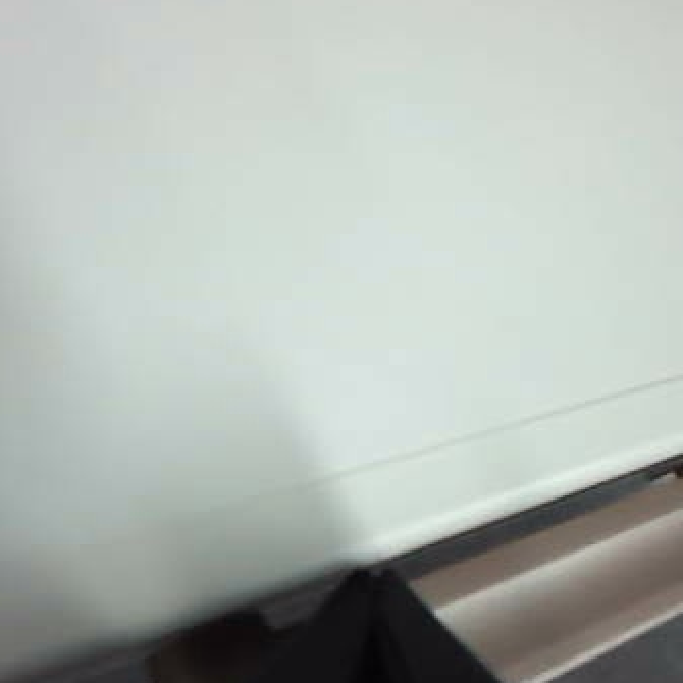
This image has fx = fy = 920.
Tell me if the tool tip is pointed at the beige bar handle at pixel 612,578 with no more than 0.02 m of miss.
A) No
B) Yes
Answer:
A
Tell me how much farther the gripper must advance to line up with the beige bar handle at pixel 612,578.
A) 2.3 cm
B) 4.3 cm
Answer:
B
